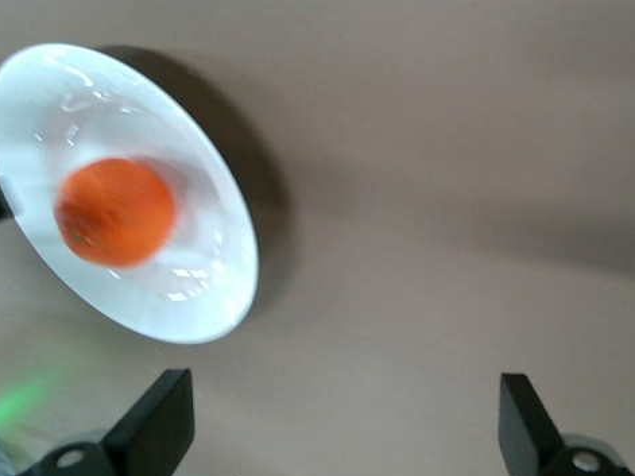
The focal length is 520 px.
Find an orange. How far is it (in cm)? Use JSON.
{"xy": [115, 212], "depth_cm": 32.5}
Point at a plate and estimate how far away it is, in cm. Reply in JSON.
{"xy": [208, 266], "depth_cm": 36.3}
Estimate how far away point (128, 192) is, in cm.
33.0
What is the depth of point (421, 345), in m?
0.338
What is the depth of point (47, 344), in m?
0.528
